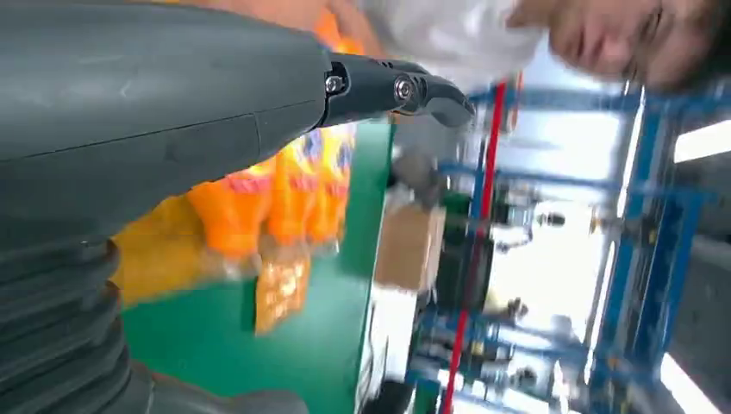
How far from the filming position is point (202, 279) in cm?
39.6

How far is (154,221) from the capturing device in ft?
1.086

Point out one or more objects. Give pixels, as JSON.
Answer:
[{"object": "bottles", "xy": [285, 190]}]
